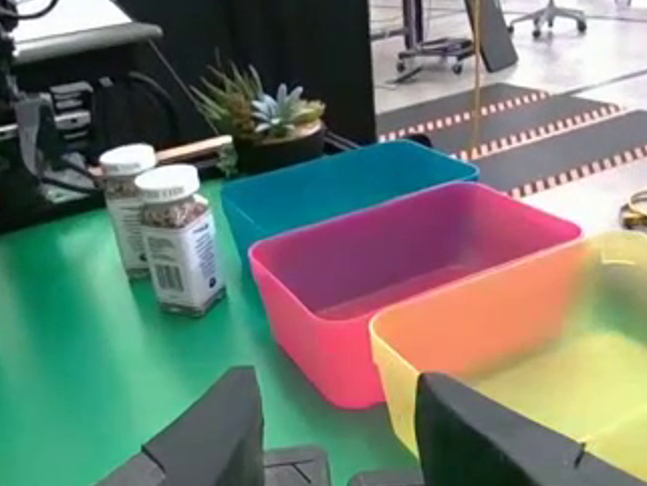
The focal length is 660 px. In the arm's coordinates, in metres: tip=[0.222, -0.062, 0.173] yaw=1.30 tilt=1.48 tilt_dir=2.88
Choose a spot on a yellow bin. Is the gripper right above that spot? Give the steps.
Yellow bin: pixel (617, 337)
Going straight down, the gripper lands: below the picture
Offset right in the picture ~ 0.181 m
Offset up in the picture ~ 0.261 m
Picture right, in the arm's axes = (cos(yaw), sin(yaw)) = (cos(1.30), sin(1.30)) = (0.267, 0.964)
Picture up, in the arm's axes = (-sin(yaw), cos(yaw)) = (-0.964, 0.267)
Move = offset right * picture right + offset up * picture up = 0.181 * (0.267, 0.964) + 0.261 * (-0.964, 0.267) = (-0.203, 0.244) m
Target = tip + move = (0.222, -0.062) + (-0.203, 0.244) = (0.019, 0.182) m
Length of the move = sqrt((-0.203)**2 + 0.244**2) = 0.317 m
Lined up (within 0.02 m)? 0.317 >= 0.02, so no
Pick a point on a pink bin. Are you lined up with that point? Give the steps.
Pink bin: pixel (353, 263)
Going straight down, the gripper lands: below the picture
Offset right in the picture ~ 0.028 m
Offset up in the picture ~ 0.351 m
Picture right, in the arm's axes = (cos(yaw), sin(yaw)) = (cos(1.30), sin(1.30)) = (0.267, 0.964)
Picture up, in the arm's axes = (-sin(yaw), cos(yaw)) = (-0.964, 0.267)
Move = offset right * picture right + offset up * picture up = 0.028 * (0.267, 0.964) + 0.351 * (-0.964, 0.267) = (-0.331, 0.121) m
Target = tip + move = (0.222, -0.062) + (-0.331, 0.121) = (-0.109, 0.059) m
Length of the move = sqrt((-0.331)**2 + 0.121**2) = 0.352 m
Lined up (within 0.02 m)? 0.352 >= 0.02, so no
